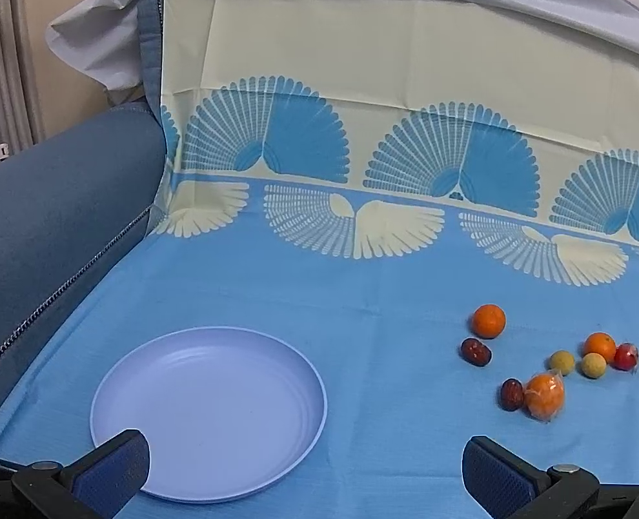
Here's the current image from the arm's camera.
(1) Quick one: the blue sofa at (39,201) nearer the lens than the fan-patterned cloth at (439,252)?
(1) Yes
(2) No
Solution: (1) Yes
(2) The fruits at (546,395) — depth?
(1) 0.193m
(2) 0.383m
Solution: (2) 0.383m
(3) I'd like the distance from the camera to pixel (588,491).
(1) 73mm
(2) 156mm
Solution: (1) 73mm
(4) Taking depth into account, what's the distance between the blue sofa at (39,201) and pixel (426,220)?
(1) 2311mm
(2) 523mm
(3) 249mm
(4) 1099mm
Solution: (2) 523mm
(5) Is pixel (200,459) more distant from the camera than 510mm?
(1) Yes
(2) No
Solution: (2) No
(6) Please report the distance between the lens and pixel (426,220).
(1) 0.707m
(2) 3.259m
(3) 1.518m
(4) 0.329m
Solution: (1) 0.707m
